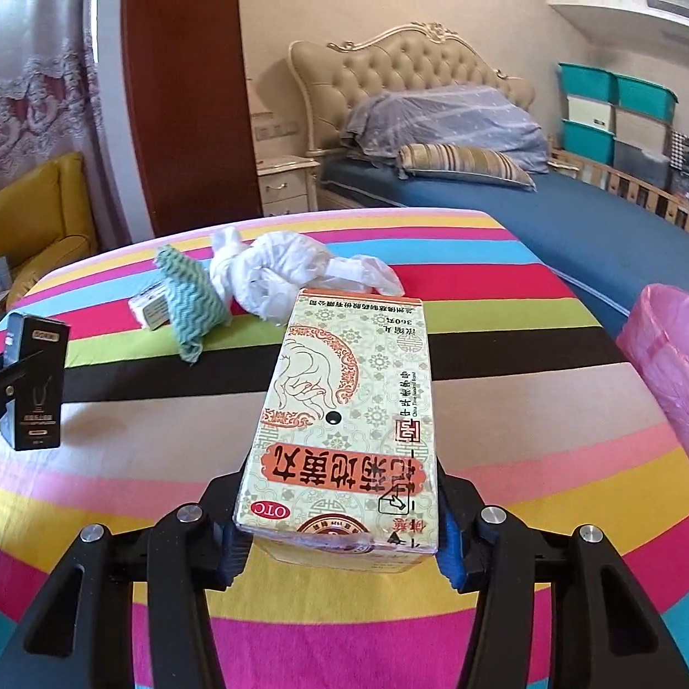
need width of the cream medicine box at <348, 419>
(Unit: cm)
~5.1 cm.
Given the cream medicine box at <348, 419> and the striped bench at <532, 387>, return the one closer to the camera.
The cream medicine box.
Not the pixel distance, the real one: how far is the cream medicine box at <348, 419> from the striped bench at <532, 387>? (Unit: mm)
~150 mm.
